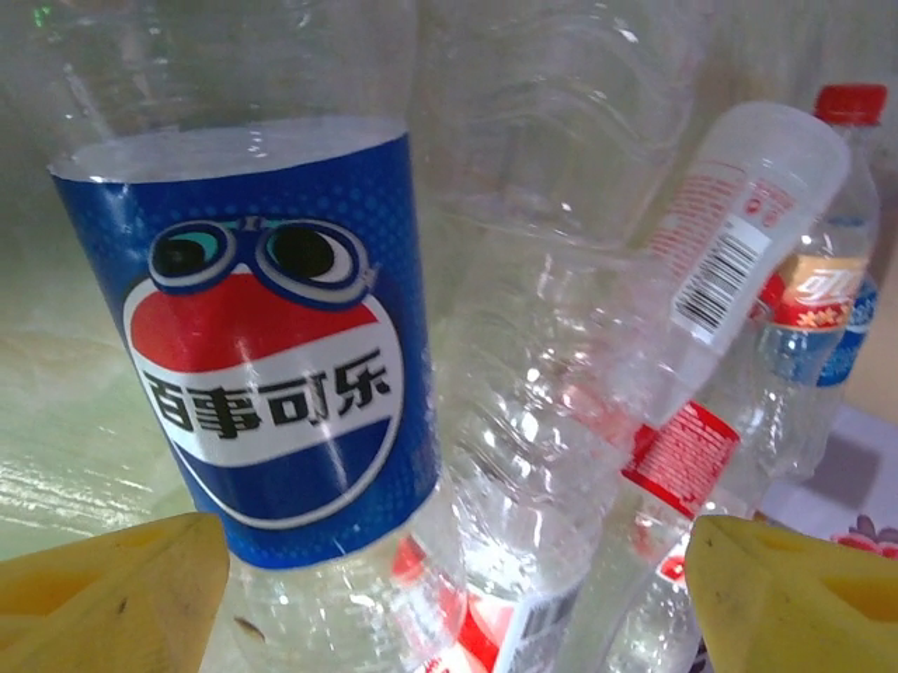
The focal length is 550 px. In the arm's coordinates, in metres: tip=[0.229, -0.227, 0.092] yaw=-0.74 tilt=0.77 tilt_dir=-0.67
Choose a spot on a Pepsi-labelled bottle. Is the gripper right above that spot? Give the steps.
Pepsi-labelled bottle: pixel (282, 351)
Where the gripper would land: (392, 460)
Gap right in the picture ≈ -0.018 m
Gap up in the picture ≈ 0.028 m
Picture right, in the arm's axes = (cos(yaw), sin(yaw)) = (cos(-0.74), sin(-0.74)) = (0.738, -0.674)
Picture up, in the arm's axes = (-sin(yaw), cos(yaw)) = (0.674, 0.738)
Move = gap right × picture right + gap up × picture up = -0.018 × (0.738, -0.674) + 0.028 × (0.674, 0.738) = (0.006, 0.033) m
Target = tip + move = (0.229, -0.227) + (0.006, 0.033) = (0.235, -0.194) m
Distance to move = √(0.006² + 0.033²) = 0.034 m
Lined up (within 0.02 m)? 0.034 ≥ 0.02, so no
